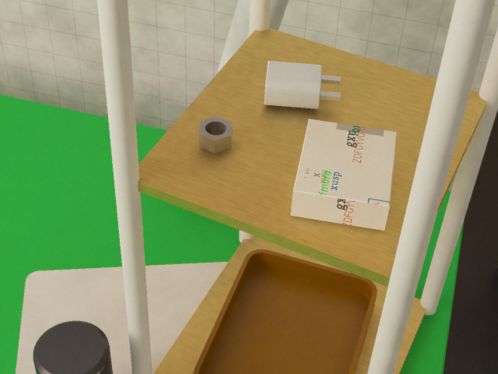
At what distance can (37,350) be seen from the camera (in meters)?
0.75

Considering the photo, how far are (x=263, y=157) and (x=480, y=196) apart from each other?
1785 mm

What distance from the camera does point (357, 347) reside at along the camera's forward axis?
87.4 centimetres

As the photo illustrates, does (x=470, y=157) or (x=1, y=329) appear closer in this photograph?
(x=470, y=157)

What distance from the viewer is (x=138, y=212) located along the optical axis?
678 millimetres

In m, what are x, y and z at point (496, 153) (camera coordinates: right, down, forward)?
(0.707, -0.095, 2.487)

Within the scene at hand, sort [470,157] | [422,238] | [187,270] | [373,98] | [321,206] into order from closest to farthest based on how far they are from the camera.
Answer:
[422,238], [321,206], [373,98], [470,157], [187,270]

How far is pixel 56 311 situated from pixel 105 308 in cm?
5.2

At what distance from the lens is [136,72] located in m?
1.31

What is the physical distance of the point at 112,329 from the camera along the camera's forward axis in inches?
36.27

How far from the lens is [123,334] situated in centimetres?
91.7

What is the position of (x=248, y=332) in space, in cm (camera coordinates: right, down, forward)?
(0.0, 15.2, 91.0)

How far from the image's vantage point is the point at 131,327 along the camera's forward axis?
2.549 feet

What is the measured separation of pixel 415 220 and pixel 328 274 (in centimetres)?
41.5

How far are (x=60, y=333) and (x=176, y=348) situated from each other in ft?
0.53

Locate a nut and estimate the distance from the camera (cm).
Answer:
(215, 134), 70.0 cm

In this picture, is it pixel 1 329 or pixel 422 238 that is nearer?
pixel 422 238

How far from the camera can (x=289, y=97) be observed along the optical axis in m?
0.71

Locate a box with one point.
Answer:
(345, 174)
